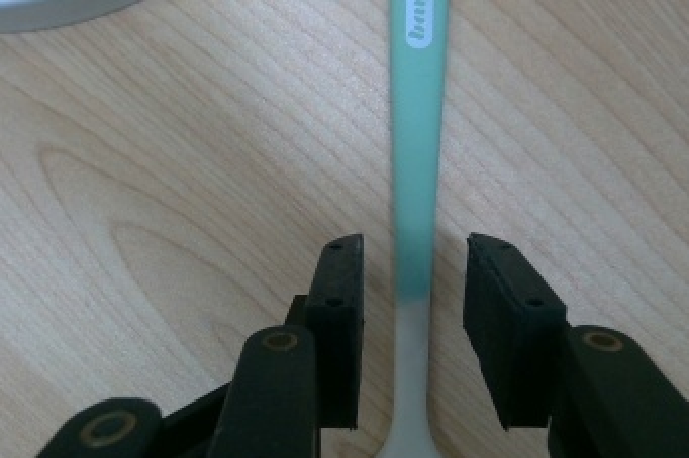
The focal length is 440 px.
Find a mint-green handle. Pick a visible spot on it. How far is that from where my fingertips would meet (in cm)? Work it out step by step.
Where the fingertips would meet: pixel (413, 267), depth ≈ 11.2 cm
Mint-green handle: pixel (417, 43), depth ≈ 11.6 cm
Ahead = object depth − fingertip depth = 11.6 − 11.2 = 0.4 cm
Right of the fingertips ≈ 0.1 cm
Down from the fingertips ≈ -5.9 cm
Distance = √(ahead² + right² + down²) = √(0.4² + 0.1² + (-5.9)²) = 5.9 cm
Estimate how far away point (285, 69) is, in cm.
12.0
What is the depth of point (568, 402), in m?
0.067
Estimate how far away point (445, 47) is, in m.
0.118
